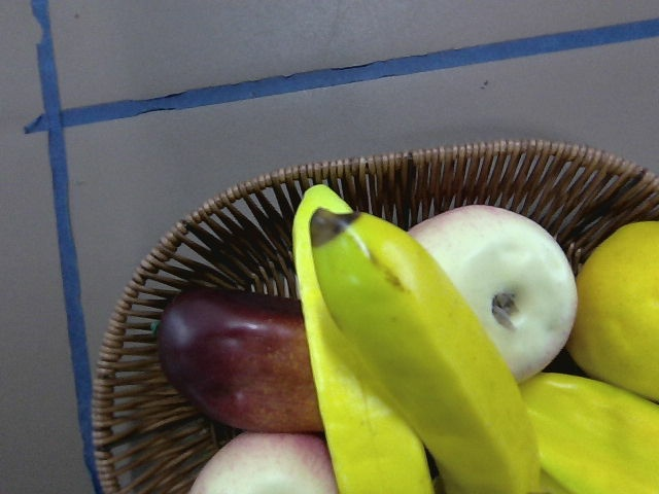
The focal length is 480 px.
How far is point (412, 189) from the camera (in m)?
0.23
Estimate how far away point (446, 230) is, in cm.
19.2
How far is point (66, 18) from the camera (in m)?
0.27
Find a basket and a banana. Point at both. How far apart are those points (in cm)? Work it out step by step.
Basket: pixel (580, 190), depth ~ 22.9 cm
Banana: pixel (413, 329), depth ~ 14.2 cm
Gap across the image ~ 10.8 cm
Depth gap = 22.9 - 14.2 = 8.7 cm
Distance = sqrt(gap across the image**2 + depth gap**2) = sqrt(10.8**2 + 8.7**2) = 13.9 cm
